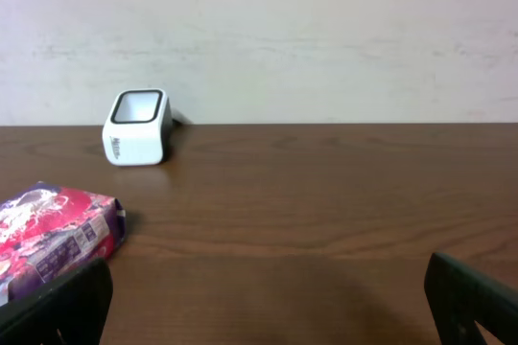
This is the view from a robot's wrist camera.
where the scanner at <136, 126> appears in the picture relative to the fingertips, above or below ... Above.
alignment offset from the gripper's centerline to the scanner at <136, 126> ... Left by 18.9 cm, down by 5.9 cm.
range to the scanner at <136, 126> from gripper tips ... 41.8 cm.
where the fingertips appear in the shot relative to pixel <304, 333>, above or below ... Above.
